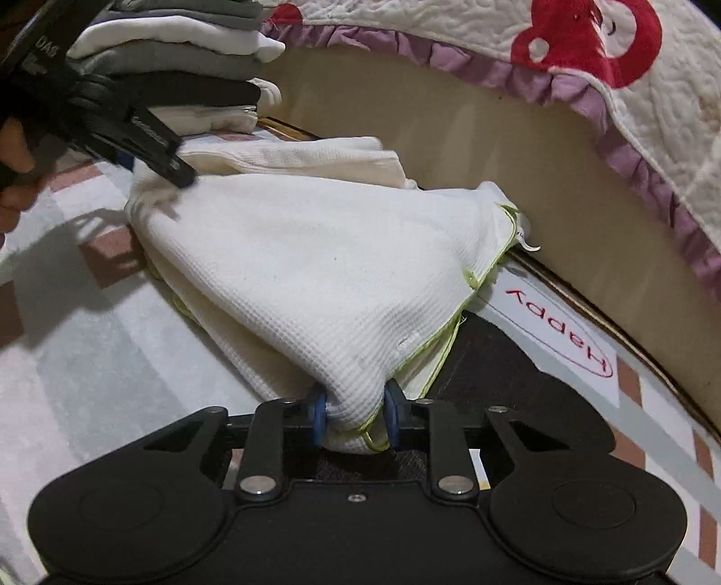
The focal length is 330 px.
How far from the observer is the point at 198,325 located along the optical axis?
162 mm

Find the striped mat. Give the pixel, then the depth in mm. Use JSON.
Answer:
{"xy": [90, 342], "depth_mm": 129}

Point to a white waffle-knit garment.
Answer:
[316, 261]

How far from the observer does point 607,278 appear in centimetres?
34.7

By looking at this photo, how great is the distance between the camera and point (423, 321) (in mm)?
149

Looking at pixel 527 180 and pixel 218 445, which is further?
pixel 527 180

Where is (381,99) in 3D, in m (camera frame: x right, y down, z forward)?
(0.033, -0.283, 0.388)

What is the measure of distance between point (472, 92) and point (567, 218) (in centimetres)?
19.3

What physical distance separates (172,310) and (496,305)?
238mm

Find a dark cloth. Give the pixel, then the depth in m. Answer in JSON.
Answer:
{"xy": [491, 356], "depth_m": 0.212}

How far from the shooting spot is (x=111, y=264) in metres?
0.170

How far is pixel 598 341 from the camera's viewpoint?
0.288m

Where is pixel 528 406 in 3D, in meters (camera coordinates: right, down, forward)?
(0.108, 0.060, 0.186)

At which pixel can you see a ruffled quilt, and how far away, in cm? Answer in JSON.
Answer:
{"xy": [496, 68], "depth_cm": 29.2}

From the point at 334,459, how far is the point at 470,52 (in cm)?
42.7

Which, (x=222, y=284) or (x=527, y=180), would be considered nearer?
(x=222, y=284)

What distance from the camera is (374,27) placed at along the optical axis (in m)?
0.323

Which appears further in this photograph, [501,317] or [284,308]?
[501,317]

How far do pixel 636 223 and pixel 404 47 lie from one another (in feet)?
1.187

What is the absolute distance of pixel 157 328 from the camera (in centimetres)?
15.1

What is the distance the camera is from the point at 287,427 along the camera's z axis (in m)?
0.085
